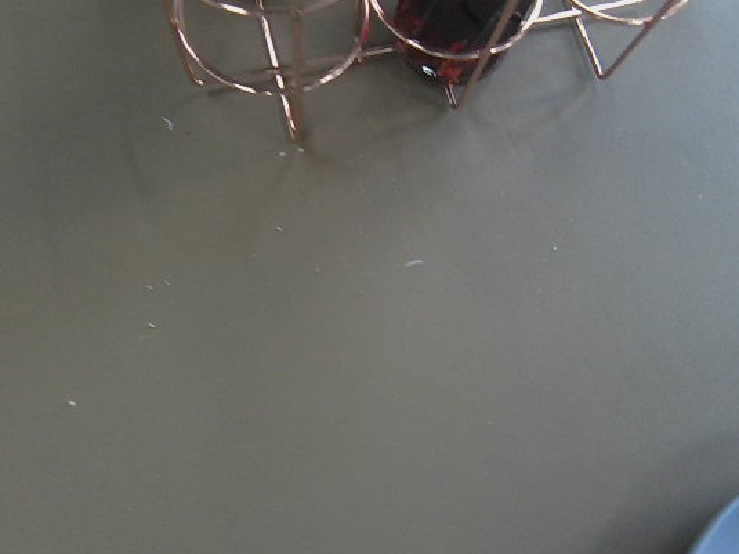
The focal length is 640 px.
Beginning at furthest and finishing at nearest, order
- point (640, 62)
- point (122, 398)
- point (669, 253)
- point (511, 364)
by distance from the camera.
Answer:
point (640, 62) → point (669, 253) → point (511, 364) → point (122, 398)

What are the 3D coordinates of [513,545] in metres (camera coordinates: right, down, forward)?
(0.069, 0.129, 0.308)

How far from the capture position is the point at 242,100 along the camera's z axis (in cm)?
34.7

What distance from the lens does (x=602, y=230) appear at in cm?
34.9

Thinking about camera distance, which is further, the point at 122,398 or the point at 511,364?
the point at 511,364

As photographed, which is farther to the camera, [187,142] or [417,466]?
[187,142]

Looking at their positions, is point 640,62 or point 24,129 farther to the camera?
point 640,62

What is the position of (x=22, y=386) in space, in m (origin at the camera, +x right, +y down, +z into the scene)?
(-0.163, 0.051, 0.305)

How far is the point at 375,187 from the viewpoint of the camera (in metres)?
0.342

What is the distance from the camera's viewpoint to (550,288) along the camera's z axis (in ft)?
1.112

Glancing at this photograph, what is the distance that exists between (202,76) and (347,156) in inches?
3.51

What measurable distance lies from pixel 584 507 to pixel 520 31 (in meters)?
0.238

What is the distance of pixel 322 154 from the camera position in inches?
13.53

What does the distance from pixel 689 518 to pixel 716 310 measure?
11.0 centimetres

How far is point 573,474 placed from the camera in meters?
0.319

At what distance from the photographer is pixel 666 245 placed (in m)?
0.351

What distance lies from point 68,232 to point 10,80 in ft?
0.294

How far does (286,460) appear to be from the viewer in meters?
0.308

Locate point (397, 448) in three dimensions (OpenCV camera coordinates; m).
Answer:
(0.014, 0.084, 0.314)

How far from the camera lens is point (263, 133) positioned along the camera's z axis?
34.3cm

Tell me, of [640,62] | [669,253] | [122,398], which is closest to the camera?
[122,398]

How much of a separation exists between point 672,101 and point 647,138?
0.030 meters

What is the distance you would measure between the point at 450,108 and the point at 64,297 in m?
0.224
